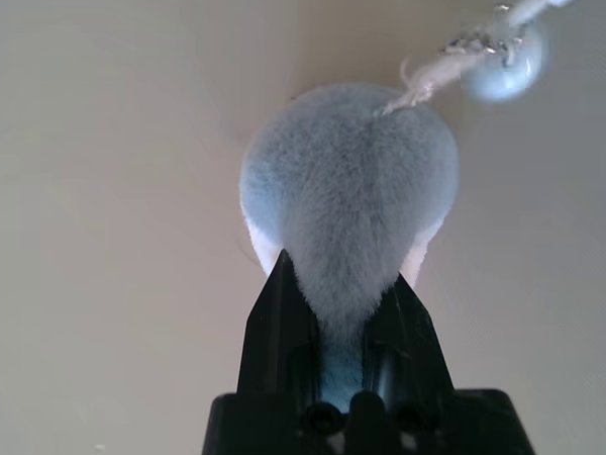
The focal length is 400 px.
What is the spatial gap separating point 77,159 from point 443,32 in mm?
172

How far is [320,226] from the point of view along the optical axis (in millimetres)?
105

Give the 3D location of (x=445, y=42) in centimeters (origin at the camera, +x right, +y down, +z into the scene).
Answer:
(5.0, -6.4, 14.1)

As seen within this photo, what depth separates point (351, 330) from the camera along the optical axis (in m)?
0.091

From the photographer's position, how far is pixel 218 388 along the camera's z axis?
20.1 centimetres

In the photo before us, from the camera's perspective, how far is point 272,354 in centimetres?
7.8

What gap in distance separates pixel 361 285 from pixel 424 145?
5.1 cm

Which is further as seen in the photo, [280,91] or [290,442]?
[280,91]

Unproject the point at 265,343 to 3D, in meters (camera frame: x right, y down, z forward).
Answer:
(-0.008, 0.024, 0.081)

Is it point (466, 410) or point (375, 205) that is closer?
point (466, 410)

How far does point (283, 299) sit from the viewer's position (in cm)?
9.1

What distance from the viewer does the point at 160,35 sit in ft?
0.561

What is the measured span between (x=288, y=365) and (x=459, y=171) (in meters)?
0.105

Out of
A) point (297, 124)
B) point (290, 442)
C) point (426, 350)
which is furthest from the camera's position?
point (297, 124)

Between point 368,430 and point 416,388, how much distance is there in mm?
17

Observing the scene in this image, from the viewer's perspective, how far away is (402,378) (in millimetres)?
75

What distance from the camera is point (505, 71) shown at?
5.47 inches

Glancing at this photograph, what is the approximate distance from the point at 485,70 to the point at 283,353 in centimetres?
12.2

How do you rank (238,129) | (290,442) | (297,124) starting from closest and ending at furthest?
(290,442)
(297,124)
(238,129)

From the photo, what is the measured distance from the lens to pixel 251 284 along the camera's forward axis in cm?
18.2

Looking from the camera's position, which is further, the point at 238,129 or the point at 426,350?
the point at 238,129

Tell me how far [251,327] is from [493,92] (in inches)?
4.63

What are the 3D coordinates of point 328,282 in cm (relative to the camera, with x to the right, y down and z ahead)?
(0.6, 1.3, 9.7)
